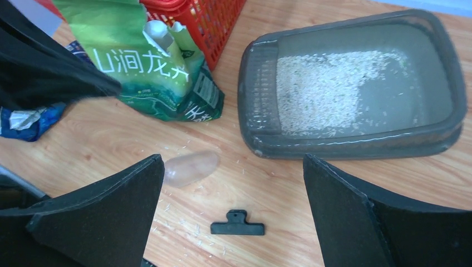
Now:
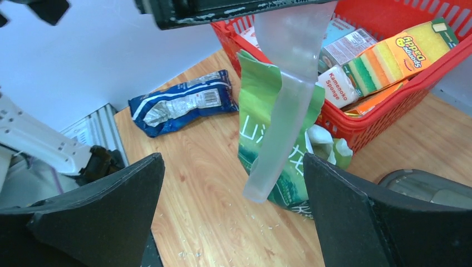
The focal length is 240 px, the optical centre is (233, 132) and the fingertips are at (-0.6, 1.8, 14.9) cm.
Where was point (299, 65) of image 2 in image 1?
out of view
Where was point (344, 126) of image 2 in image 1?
[170, 9]
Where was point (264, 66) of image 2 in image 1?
out of view
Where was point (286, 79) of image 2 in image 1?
out of view
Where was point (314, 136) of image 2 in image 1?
[154, 33]
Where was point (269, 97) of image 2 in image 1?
[98, 17]
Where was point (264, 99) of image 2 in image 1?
[95, 23]
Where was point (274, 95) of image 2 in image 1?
[101, 12]
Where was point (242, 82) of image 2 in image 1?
[65, 16]
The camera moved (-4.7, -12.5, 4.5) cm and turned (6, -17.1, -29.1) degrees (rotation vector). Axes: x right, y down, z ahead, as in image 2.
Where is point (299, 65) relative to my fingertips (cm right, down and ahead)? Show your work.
Match in image 1: out of view, so can't triangulate
Depth ≈ 13.2 cm
Right of the camera = (x − centre x) × depth / focal length = (299 − 233) × 13.2 / 240 = 3.6 cm
Down from the camera = (y − centre y) × depth / focal length = (65 − 132) × 13.2 / 240 = -3.7 cm
From the fingertips = (right, down, depth) − fingertips = (3.6, -3.7, 13.2) − (-0.6, 1.8, 14.9) = (4.2, -5.5, -1.7) cm
If I closed now, would that point be between the fingertips? no
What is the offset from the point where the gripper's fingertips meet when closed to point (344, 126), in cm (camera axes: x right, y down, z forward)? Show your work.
Match in image 1: (170, 9)
Lens distortion: small
Corrected for the turn = (170, 9) rotated by (-6, 17.1, 29.1) degrees = (300, 41)
Shift in y = 41 − 126 = -85 px
Pixels from centre = 41 − 132 = -91 px
Depth = (focal length × move down − pixels from centre × move ahead) / shift = (240 × (-12.5) − (-91) × 4.5) / (-85) = (-3000 − (-409.5)) / (-85) = -2590.5 / (-85) = 30.5 cm
Right of the camera ≈ 14.3 cm
Down from the camera ≈ -0.7 cm
From the fingertips = (right, down, depth) − fingertips = (14.3, -0.7, 30.5) − (-0.6, 1.8, 14.9) = (14.9, -2.5, 15.6) cm
If I closed now, would that point be between the fingertips? no
